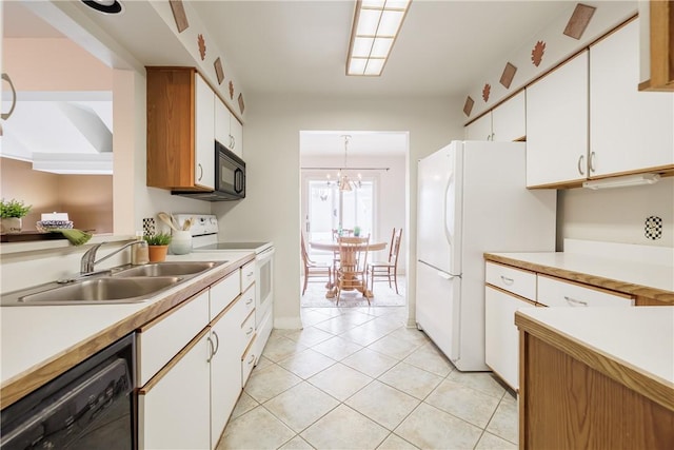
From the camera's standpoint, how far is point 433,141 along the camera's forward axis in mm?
2930

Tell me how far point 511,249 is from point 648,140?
3.12 ft

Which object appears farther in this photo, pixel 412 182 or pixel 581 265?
pixel 412 182

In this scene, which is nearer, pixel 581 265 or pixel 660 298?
pixel 660 298

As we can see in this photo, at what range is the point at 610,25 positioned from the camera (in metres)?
1.43

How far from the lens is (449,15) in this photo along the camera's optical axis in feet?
5.74

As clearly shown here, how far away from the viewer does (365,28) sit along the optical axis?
1.79 metres

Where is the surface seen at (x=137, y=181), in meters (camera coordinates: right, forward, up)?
(-1.19, 1.68, 0.26)

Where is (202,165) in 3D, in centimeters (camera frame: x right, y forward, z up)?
(-91, 190, 40)

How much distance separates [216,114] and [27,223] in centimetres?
182

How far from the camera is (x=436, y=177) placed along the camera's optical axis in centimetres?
233

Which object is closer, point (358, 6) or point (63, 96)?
point (358, 6)

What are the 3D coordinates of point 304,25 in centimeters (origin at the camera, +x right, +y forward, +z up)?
(-21, 185, 131)

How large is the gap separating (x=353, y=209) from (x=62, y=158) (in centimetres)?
458

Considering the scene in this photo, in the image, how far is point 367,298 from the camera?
391cm

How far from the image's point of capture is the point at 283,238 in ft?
9.52

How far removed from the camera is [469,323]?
80.9 inches

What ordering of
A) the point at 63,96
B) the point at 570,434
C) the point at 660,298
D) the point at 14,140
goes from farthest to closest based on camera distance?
1. the point at 14,140
2. the point at 63,96
3. the point at 660,298
4. the point at 570,434

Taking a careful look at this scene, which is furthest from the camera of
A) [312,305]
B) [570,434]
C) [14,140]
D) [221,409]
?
[312,305]

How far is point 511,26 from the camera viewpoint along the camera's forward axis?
6.11ft

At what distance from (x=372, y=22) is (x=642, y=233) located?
199 centimetres

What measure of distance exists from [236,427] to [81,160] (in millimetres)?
2589

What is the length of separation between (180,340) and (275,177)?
210cm
